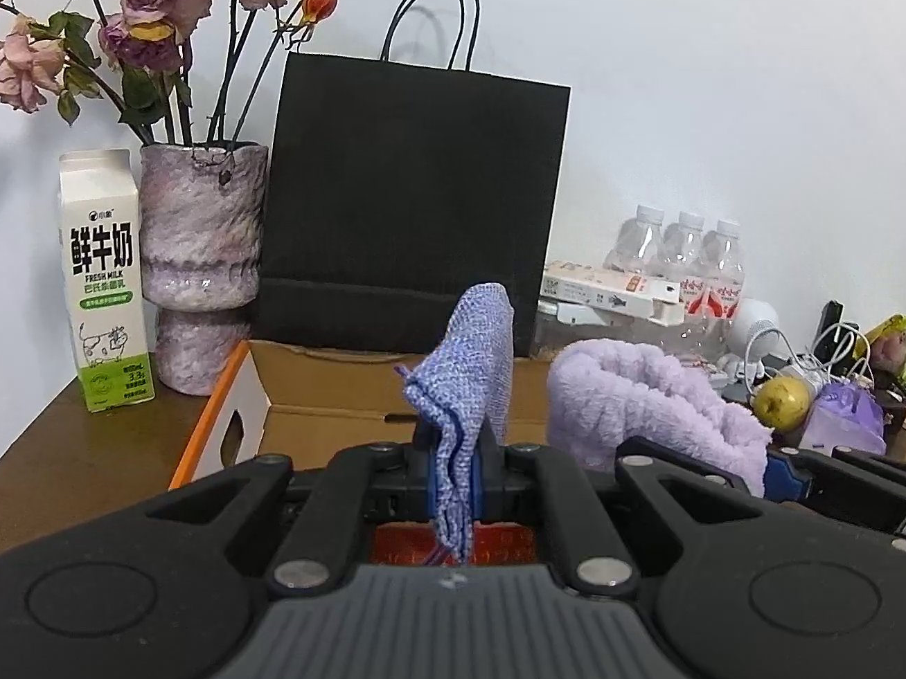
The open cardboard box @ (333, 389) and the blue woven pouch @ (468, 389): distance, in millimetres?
362mm

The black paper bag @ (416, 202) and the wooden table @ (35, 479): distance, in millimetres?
401mm

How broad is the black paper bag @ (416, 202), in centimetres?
24.9cm

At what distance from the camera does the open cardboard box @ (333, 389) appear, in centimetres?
46.1cm

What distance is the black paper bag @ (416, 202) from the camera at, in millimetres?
440mm

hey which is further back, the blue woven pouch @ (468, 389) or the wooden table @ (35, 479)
the wooden table

